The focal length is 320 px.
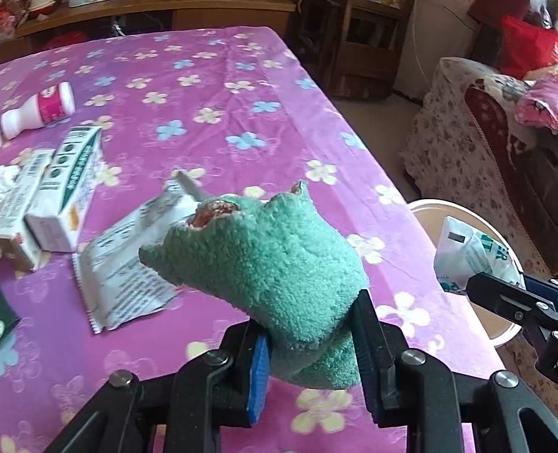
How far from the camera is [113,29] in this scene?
1.078m

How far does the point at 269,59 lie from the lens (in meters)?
0.545

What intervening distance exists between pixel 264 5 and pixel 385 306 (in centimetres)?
141.1

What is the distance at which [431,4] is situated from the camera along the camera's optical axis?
116.2 centimetres

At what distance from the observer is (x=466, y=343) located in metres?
0.231

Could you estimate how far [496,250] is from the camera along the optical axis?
14.9cm

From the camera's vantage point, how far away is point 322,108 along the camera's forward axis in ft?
1.467

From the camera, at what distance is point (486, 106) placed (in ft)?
2.068

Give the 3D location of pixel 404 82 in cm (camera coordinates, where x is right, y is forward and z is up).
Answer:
(67.4, 149.3, 79.3)

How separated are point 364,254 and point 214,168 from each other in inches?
6.90

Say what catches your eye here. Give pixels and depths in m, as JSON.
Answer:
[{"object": "pink label", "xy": [54, 106], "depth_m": 0.309}, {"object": "flattened silver-white printed pouch", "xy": [126, 261], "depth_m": 0.205}]

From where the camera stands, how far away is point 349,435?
17.7cm

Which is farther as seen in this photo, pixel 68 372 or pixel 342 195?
pixel 342 195

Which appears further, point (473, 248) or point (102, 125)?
point (102, 125)

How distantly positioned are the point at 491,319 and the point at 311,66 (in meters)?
1.555

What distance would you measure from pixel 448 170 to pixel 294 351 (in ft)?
3.042

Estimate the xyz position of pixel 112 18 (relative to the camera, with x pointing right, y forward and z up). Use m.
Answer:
(-0.769, 1.032, 0.908)

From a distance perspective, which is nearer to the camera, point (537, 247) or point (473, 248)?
point (473, 248)
